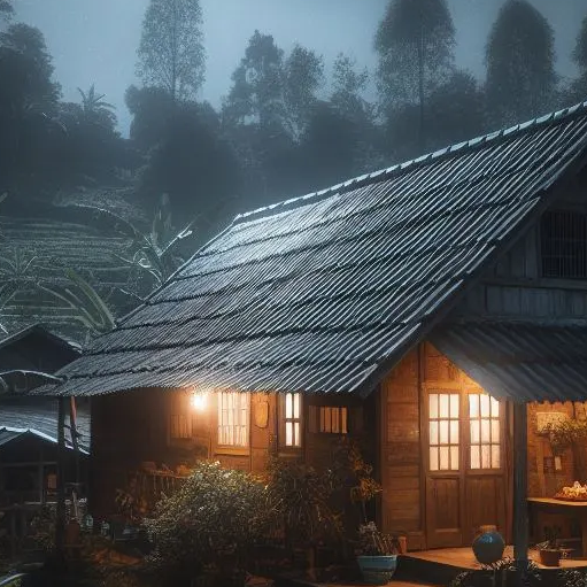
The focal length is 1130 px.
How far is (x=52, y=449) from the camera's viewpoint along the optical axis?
26.0 meters

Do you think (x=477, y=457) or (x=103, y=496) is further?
(x=103, y=496)

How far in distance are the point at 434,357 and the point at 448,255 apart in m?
1.68

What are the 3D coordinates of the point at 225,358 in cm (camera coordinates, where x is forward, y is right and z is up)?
(1630, -96, -93)

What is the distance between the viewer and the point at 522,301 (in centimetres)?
1517

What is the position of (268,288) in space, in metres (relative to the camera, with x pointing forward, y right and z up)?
(18.50, -0.40, 0.08)

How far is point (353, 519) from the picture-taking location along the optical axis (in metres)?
15.2

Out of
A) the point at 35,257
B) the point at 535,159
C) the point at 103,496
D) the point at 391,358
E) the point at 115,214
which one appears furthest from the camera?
the point at 115,214

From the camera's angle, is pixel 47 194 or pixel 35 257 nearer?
pixel 35 257

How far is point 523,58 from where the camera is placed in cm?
7201

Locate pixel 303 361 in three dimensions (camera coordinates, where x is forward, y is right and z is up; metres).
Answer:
(14.16, 0.13, -0.84)

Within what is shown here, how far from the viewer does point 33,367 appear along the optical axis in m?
29.3

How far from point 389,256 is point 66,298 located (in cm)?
2651

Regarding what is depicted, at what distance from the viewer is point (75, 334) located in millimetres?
54221

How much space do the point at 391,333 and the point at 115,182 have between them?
67.0 meters

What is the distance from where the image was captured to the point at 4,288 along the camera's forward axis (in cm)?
5146

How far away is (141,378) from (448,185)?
565cm

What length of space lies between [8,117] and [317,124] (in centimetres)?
1870

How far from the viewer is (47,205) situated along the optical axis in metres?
69.5

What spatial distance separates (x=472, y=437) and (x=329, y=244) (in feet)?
13.9

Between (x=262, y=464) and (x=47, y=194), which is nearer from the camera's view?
(x=262, y=464)

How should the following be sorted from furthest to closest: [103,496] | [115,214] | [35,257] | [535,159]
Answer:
[115,214] > [35,257] > [103,496] > [535,159]

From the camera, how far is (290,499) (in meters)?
14.4
